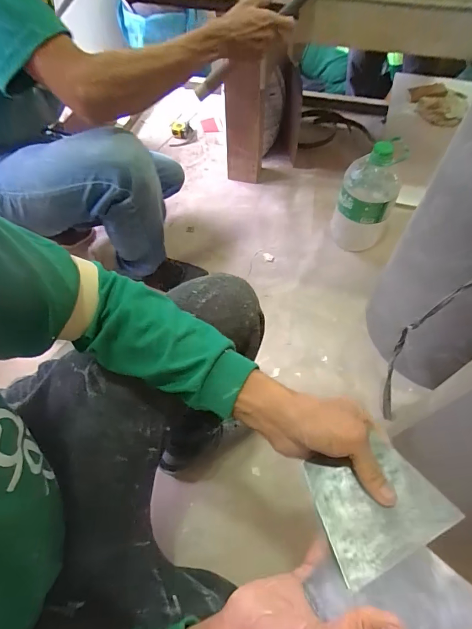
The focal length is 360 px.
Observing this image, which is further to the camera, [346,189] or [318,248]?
[318,248]

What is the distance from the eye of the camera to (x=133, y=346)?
35.6cm

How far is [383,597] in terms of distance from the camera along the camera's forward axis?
0.260 m

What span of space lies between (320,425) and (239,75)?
88.8 centimetres

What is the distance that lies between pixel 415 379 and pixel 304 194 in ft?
2.299

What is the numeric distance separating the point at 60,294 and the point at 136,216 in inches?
14.64

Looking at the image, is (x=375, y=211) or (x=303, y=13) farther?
(x=375, y=211)

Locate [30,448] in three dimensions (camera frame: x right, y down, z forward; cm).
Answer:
(-19.5, 12.7, 33.8)

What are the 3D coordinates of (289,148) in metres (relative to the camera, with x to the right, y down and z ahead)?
(0.202, -0.630, 1.351)

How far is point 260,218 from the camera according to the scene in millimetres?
1143

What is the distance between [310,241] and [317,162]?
1.561 ft

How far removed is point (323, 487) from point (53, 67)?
629 millimetres

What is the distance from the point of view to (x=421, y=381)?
0.821 metres

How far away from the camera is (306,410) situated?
31.4 cm

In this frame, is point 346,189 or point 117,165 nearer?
point 117,165

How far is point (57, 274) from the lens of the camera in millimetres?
320

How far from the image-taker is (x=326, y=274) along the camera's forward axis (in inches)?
41.44

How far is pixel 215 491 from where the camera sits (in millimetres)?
742

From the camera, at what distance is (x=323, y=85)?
6.367ft

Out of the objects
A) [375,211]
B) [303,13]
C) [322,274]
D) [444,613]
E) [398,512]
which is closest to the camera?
[444,613]

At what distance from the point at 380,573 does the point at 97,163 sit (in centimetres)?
64.3

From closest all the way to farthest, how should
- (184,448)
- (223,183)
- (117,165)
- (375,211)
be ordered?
(117,165) < (184,448) < (375,211) < (223,183)

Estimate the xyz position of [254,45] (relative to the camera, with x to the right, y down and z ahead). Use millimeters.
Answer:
(31, -469, 620)
